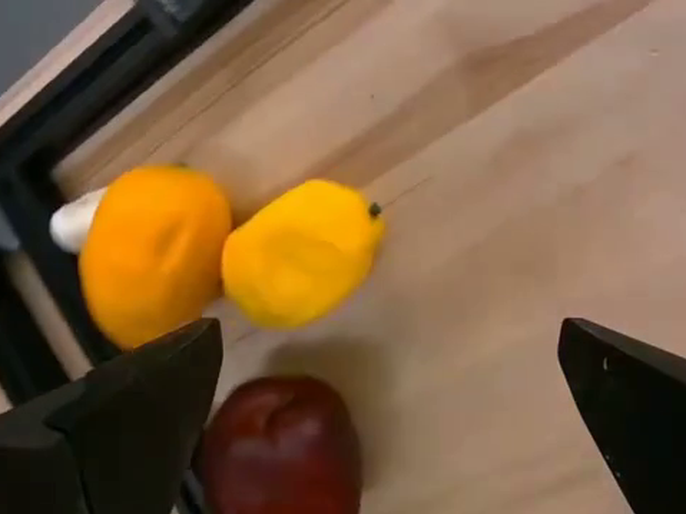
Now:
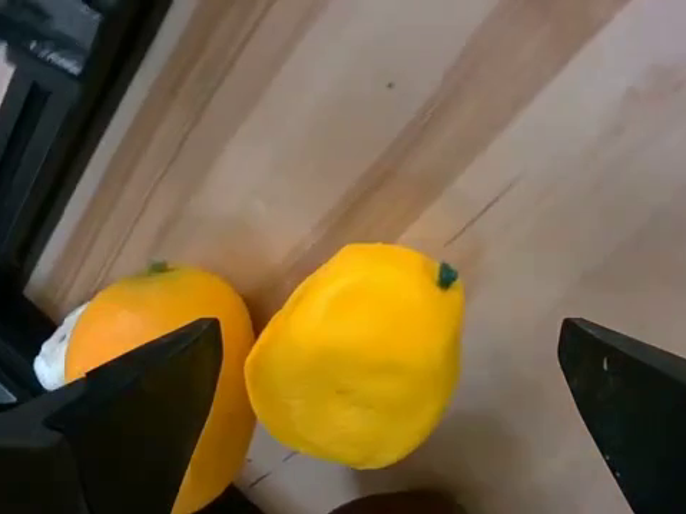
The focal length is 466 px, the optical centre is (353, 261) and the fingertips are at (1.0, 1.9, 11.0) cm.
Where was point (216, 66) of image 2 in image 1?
[261, 55]
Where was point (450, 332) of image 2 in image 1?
[369, 242]
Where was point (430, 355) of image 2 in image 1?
[354, 246]
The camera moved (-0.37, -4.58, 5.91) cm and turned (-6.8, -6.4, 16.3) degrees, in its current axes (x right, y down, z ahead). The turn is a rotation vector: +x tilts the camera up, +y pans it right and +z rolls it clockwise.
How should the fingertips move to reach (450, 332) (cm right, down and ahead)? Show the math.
Match in image 1: (369, 242)
Lens distortion: small
Without the rotation = (369, 242) rotated by (6.8, 6.4, -16.3) degrees = (407, 175)
Shift in y = 175 - 332 = -157 px
Pixels from centre = 175 - 261 = -86 px
Depth = (focal length * move down - pixels from centre * move ahead) / shift = (466 * (-4.58) - (-86) * 5.91) / (-157) = (-2134.28 - (-508.26)) / (-157) = -1626.02 / (-157) = 10.4 cm
Right of the camera = (x - centre x) * depth / focal length = (450 - 353) * 10.4 / 466 = 2.2 cm
Down from the camera = (y - centre y) * depth / focal length = (332 - 261) * 10.4 / 466 = 1.6 cm
From the fingertips = (right, down, depth) - fingertips = (2.2, 1.6, 10.4) - (1.0, 1.9, 11.0) = (1.2, -0.3, -0.6) cm
If I closed now, would that point be between the fingertips? yes
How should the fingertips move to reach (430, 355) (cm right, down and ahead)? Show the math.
Match in image 1: (354, 246)
Lens distortion: small
Without the rotation = (354, 246) rotated by (6.8, 6.4, -16.3) degrees = (394, 183)
Shift in y = 183 - 355 = -172 px
Pixels from centre = 183 - 261 = -78 px
Depth = (focal length * move down - pixels from centre * move ahead) / shift = (466 * (-4.58) - (-78) * 5.91) / (-172) = (-2134.28 - (-460.98)) / (-172) = -1673.3 / (-172) = 9.7 cm
Right of the camera = (x - centre x) * depth / focal length = (430 - 353) * 9.7 / 466 = 1.6 cm
Down from the camera = (y - centre y) * depth / focal length = (355 - 261) * 9.7 / 466 = 2.0 cm
From the fingertips = (right, down, depth) - fingertips = (1.6, 2.0, 9.7) - (1.0, 1.9, 11.0) = (0.6, 0.1, -1.3) cm
If I closed now, would that point be between the fingertips? yes
